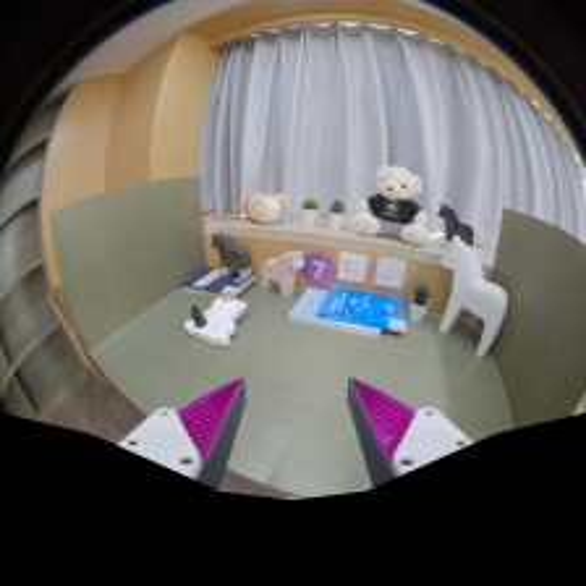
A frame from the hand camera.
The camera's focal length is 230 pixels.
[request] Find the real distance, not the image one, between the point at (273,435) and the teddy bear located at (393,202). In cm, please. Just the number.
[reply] 68.4
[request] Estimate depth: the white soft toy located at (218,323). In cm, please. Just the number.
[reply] 52.4
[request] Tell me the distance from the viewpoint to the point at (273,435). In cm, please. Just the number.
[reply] 31.2
